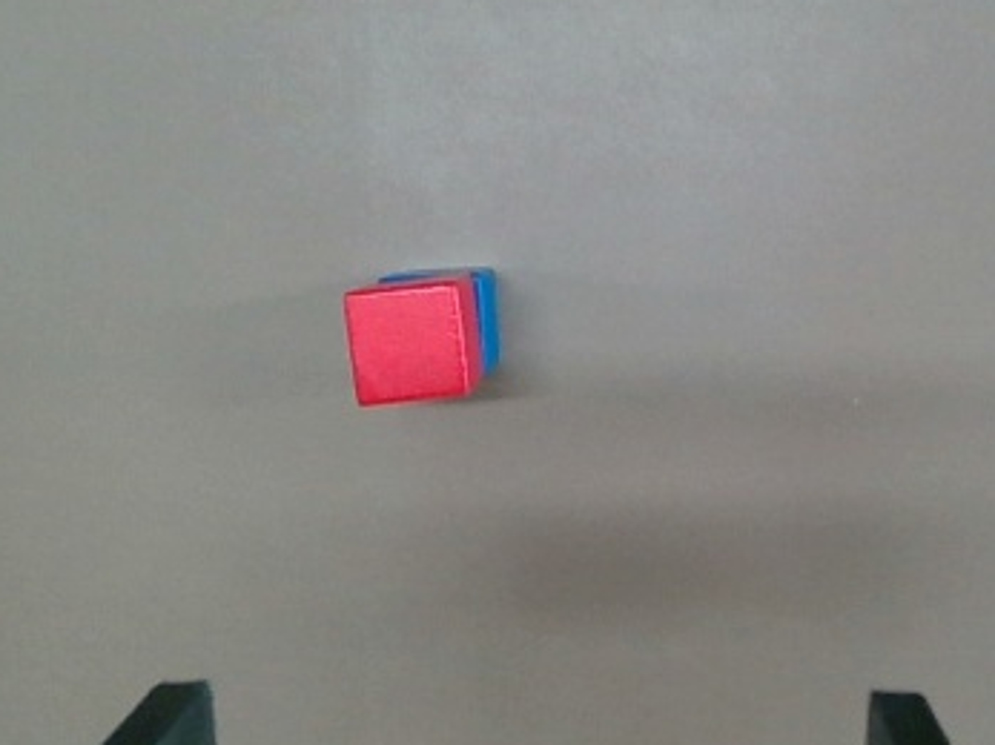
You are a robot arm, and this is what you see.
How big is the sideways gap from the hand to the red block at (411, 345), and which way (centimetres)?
left: 7.6 cm
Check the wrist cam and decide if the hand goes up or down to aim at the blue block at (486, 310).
up
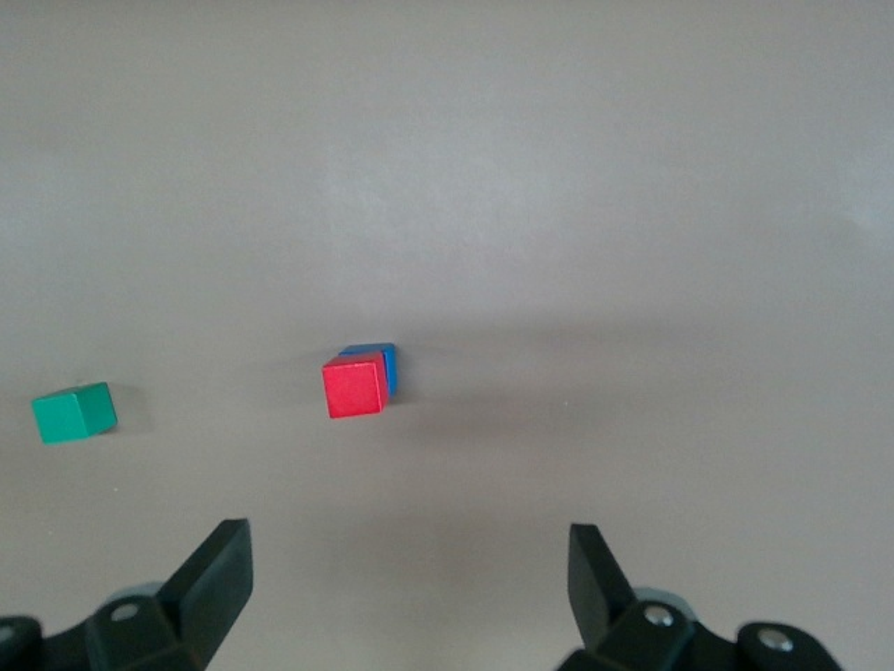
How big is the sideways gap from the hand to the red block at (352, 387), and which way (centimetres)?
left: 7.4 cm
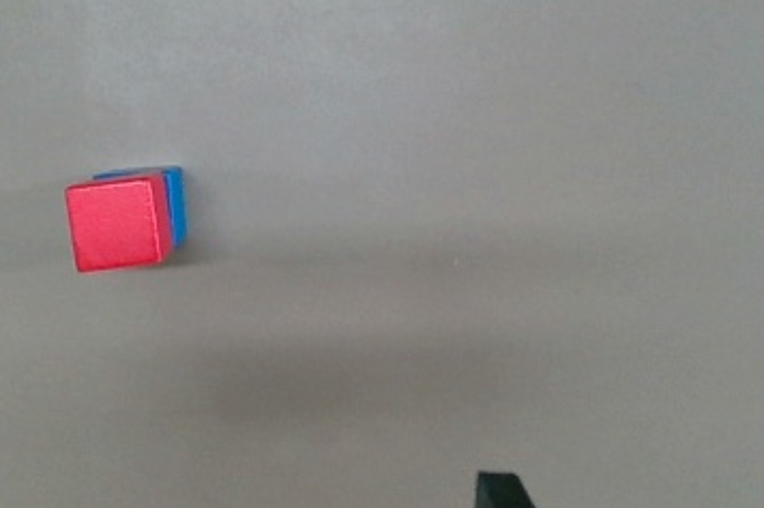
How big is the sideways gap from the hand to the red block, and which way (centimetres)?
left: 8.2 cm
